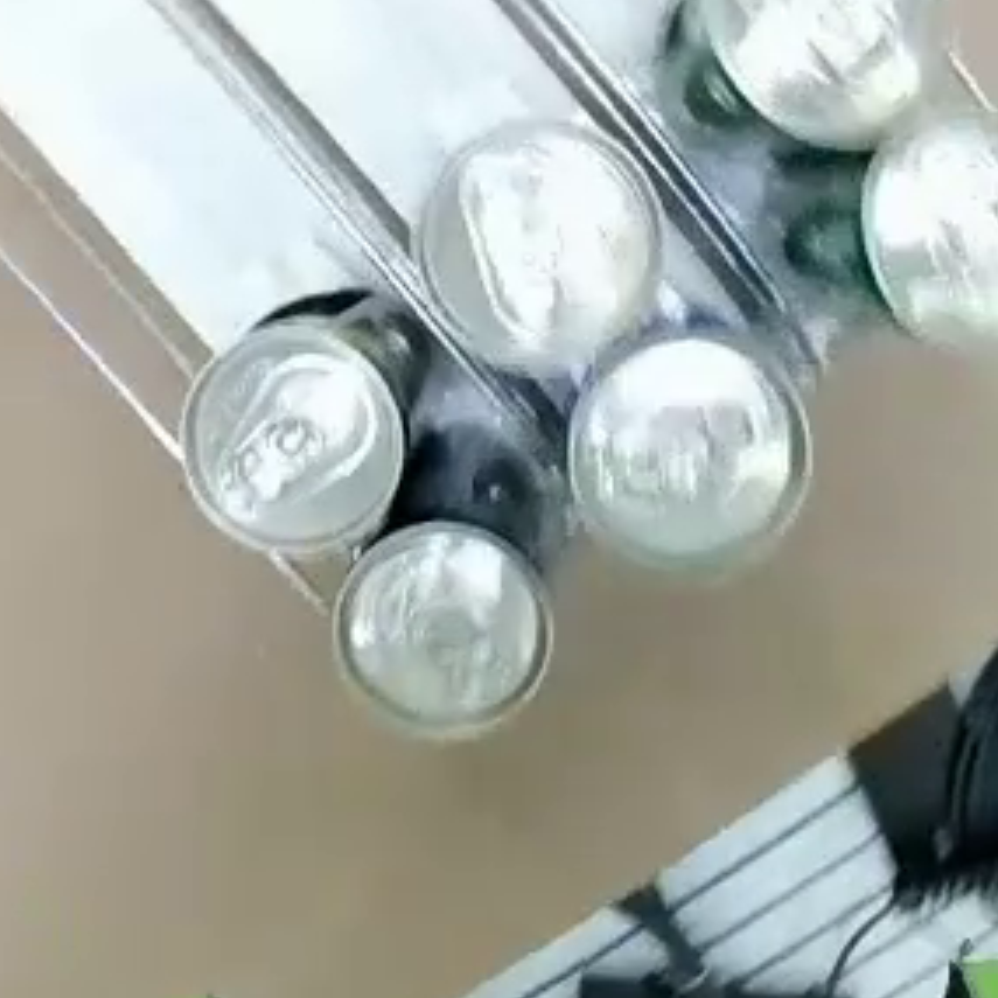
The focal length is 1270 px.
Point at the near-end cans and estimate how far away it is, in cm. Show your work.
Position in the image: (537, 243)
Endpoints: (477, 137), (608, 345)
Size in pixels = sqrt((608 - 477)^2 + (345 - 137)^2) = 246 px
True size: about 5.1 cm
Depth = focal length * true size / size in pixels = 1270 * 5.1 / 246 = 26.3 cm
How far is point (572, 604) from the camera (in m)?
0.426
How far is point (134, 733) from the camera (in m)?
0.447
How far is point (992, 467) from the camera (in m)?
0.404
